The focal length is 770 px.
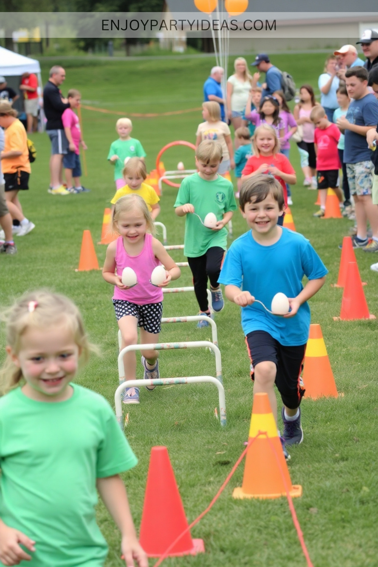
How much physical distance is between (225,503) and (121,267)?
251cm

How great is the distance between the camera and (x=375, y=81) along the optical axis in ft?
28.3

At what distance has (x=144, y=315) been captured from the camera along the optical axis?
6.29 meters

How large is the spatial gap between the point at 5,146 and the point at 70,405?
35.2 feet

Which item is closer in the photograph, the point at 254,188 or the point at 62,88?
the point at 254,188

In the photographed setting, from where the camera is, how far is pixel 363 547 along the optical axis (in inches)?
145

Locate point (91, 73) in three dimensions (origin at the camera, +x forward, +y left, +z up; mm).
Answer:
(55688, 7042, 15219)

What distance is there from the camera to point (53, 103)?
1767 cm

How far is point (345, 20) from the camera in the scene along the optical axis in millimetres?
58562

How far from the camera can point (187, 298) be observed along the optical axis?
964cm

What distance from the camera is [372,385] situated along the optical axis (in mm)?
6070

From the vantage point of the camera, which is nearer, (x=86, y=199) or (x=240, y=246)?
(x=240, y=246)

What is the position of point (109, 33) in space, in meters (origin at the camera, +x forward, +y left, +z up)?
(73.62, 7.65, 23.92)

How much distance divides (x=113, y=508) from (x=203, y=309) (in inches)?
215

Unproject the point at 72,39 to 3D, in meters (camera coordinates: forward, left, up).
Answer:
(73.62, 11.15, 23.34)

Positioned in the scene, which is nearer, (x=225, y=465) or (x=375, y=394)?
(x=225, y=465)

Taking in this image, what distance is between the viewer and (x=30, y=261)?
1165 centimetres

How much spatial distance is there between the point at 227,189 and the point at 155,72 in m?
50.9

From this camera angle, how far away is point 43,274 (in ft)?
35.3

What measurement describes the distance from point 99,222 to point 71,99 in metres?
4.42

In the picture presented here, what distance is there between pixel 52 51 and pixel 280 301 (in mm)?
67523

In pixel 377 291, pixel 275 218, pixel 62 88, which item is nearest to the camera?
pixel 275 218

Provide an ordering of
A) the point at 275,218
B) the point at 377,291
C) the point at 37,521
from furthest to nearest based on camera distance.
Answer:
the point at 377,291 → the point at 275,218 → the point at 37,521
